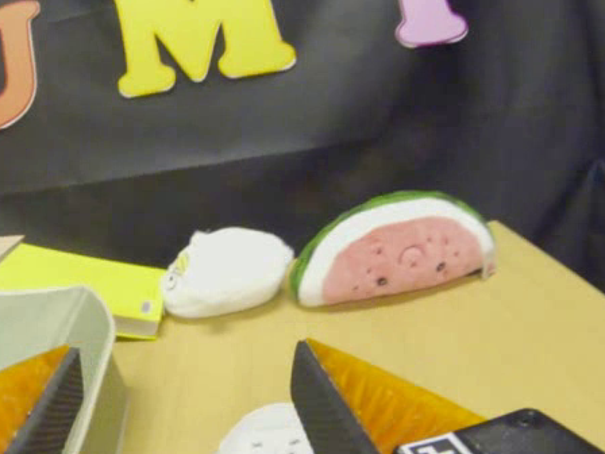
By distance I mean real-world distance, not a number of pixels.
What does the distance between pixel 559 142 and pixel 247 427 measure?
969 millimetres

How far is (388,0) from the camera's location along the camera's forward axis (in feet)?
2.395

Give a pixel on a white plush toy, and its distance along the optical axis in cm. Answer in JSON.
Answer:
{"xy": [227, 270], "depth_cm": 56.8}

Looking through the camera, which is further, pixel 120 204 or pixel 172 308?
pixel 120 204

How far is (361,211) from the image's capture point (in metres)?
0.592

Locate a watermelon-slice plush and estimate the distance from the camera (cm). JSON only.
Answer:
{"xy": [395, 249], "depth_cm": 57.4}

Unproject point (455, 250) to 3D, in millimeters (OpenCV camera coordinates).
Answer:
(216, 42, 581)

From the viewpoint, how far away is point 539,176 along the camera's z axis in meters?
0.931

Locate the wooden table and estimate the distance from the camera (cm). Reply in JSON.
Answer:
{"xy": [527, 347], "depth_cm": 43.7}

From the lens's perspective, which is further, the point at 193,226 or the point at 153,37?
the point at 193,226

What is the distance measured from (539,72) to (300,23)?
22.38 inches

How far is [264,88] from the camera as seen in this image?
0.772 m

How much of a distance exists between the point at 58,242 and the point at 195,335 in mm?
469

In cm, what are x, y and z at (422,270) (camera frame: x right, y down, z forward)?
(16.8, 7.2, 58.7)

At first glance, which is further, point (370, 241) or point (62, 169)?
point (62, 169)

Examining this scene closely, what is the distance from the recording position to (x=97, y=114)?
73.9 centimetres

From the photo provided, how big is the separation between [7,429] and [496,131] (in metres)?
0.981

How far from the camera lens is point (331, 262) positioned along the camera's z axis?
0.583m

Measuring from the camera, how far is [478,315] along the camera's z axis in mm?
523

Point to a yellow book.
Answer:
[76,279]

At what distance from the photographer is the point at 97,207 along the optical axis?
2.628 ft
